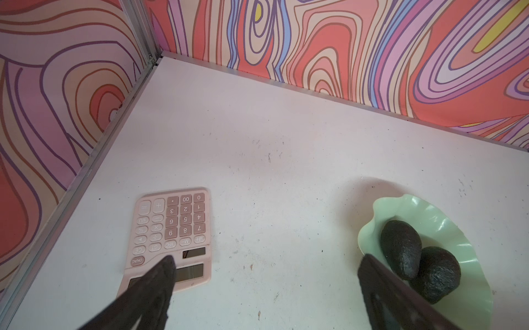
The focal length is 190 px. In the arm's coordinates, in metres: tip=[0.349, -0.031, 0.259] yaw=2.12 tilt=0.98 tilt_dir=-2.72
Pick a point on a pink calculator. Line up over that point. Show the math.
Pink calculator: pixel (171, 228)
Going straight down, the gripper lands at: (236, 269)
Offset right in the picture ≈ -0.108 m
Offset up in the picture ≈ 0.055 m
Picture right, in the arm's axes = (cos(yaw), sin(yaw)) = (cos(2.12), sin(2.12)) = (-0.522, 0.853)
Picture up, in the arm's axes = (-sin(yaw), cos(yaw)) = (-0.853, -0.522)
Move = offset right × picture right + offset up × picture up = -0.108 × (-0.522, 0.853) + 0.055 × (-0.853, -0.522) = (0.009, -0.121) m
New position = tip + move = (0.349, -0.031) + (0.009, -0.121) = (0.358, -0.152) m
Distance to move = √(0.009² + (-0.121)²) = 0.121 m
Lined up already (within 0.02 m)? 0.121 ≥ 0.02, so no
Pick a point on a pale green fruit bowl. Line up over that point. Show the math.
Pale green fruit bowl: pixel (447, 228)
Going straight down, the gripper lands at: (236, 269)
Offset right in the picture ≈ 0.383 m
Offset up in the picture ≈ 0.061 m
Picture right, in the arm's axes = (cos(yaw), sin(yaw)) = (cos(2.12), sin(2.12)) = (-0.522, 0.853)
Picture up, in the arm's axes = (-sin(yaw), cos(yaw)) = (-0.853, -0.522)
Move = offset right × picture right + offset up × picture up = 0.383 × (-0.522, 0.853) + 0.061 × (-0.853, -0.522) = (-0.252, 0.295) m
New position = tip + move = (0.349, -0.031) + (-0.252, 0.295) = (0.097, 0.264) m
Distance to move = √((-0.252)² + 0.295²) = 0.388 m
Lined up already (within 0.02 m)? 0.388 ≥ 0.02, so no
